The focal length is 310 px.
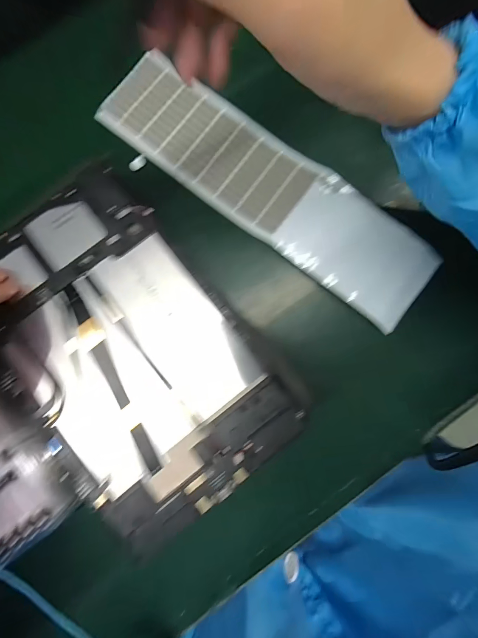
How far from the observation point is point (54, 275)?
0.218 meters

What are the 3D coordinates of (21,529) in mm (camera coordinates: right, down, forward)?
(-157, 153, 223)

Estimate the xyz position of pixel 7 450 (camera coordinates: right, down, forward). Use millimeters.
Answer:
(-171, 97, 227)

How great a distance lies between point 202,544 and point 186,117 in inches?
14.83

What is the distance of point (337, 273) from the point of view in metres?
0.272

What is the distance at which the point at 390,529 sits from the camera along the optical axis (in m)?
0.233

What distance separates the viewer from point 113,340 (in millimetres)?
214

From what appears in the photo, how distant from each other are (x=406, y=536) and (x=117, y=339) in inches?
9.88

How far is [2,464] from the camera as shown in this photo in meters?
0.226

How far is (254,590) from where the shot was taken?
269 millimetres

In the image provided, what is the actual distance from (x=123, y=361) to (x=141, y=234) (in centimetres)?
9.1

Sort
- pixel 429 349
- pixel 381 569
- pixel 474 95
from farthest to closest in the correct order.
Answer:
pixel 429 349 → pixel 381 569 → pixel 474 95

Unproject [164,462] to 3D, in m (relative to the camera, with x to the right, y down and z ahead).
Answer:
(-0.051, 0.098, 0.210)

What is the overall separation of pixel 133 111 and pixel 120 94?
0.064 feet

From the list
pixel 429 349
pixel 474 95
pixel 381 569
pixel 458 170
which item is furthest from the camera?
pixel 429 349

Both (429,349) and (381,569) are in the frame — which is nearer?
(381,569)

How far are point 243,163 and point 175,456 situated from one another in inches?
9.84

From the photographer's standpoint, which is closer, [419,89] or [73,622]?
[419,89]

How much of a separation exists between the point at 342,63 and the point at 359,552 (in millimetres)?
314

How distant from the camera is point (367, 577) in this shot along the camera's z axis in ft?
0.717

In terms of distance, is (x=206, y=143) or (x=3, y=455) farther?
(x=206, y=143)

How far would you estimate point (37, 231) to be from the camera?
0.222 meters

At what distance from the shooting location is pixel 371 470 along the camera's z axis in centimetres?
25.9
